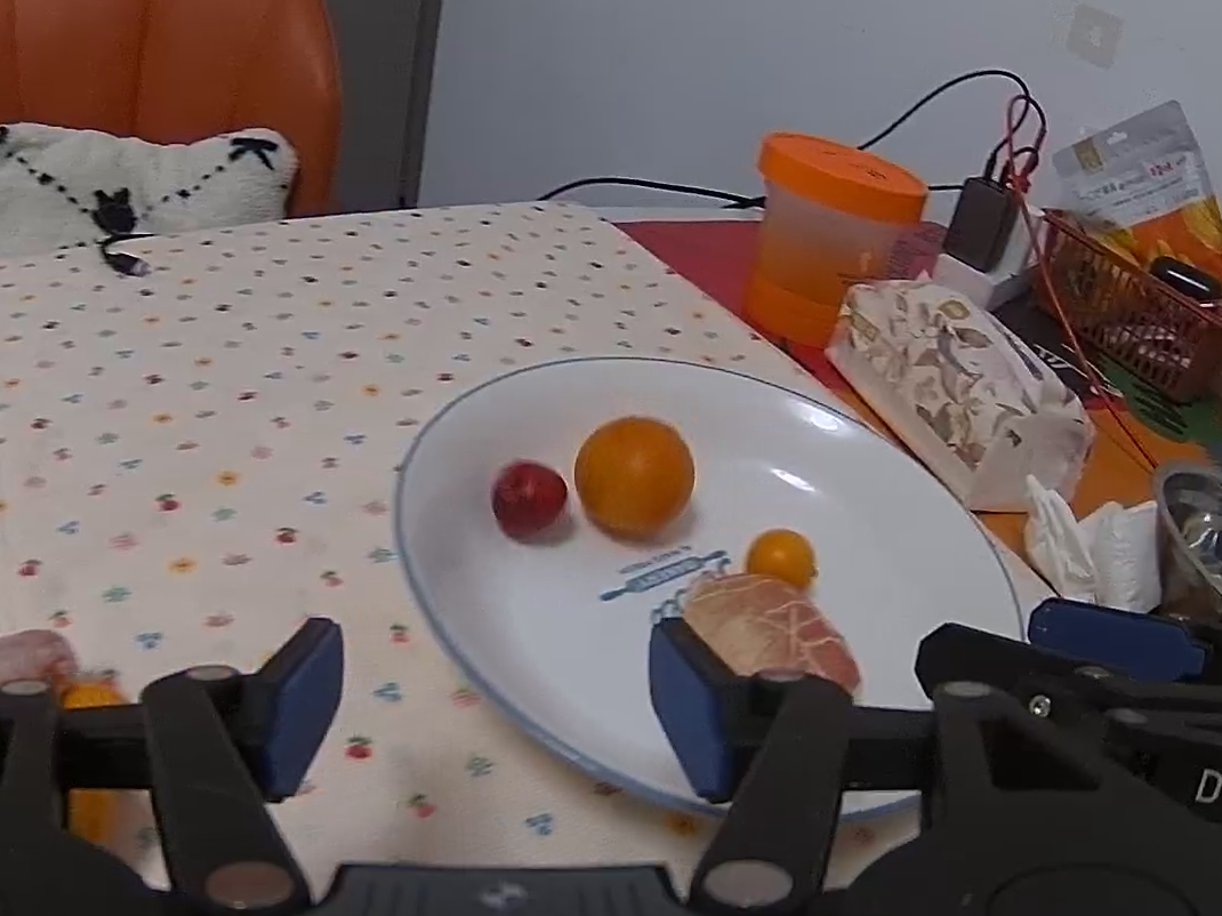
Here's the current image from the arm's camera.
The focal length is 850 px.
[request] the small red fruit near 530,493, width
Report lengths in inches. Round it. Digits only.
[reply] 1
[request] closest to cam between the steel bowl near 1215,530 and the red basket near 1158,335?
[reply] steel bowl
